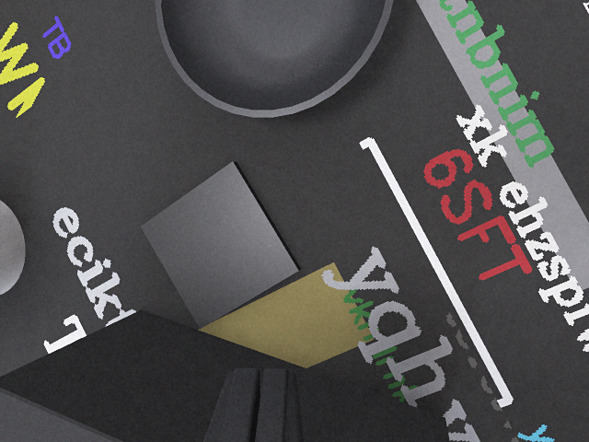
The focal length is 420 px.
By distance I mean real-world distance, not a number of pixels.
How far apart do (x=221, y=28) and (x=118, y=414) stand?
0.564 feet

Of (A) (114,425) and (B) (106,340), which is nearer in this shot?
(A) (114,425)

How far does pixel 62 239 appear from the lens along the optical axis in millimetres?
242

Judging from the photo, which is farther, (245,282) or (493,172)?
(245,282)

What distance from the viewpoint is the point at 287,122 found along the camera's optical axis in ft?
0.668

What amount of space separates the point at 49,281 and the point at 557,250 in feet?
0.874

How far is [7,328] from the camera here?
0.257 m

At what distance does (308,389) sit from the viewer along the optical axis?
0.627ft

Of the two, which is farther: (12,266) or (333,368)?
(12,266)

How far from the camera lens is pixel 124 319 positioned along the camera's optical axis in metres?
0.216

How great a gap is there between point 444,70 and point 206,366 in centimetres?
16.9

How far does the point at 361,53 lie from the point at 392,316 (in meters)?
0.118

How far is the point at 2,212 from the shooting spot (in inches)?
9.51

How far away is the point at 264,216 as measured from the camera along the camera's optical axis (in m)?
0.205

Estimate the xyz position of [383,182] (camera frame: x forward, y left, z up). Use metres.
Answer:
(0.195, -0.041, 0.018)

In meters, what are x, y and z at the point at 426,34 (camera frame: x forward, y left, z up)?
(0.185, -0.058, 0.082)

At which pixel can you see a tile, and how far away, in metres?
(220, 246), 0.212 metres

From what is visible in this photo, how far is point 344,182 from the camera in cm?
19.9

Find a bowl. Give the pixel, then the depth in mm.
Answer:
[270, 49], 199 mm
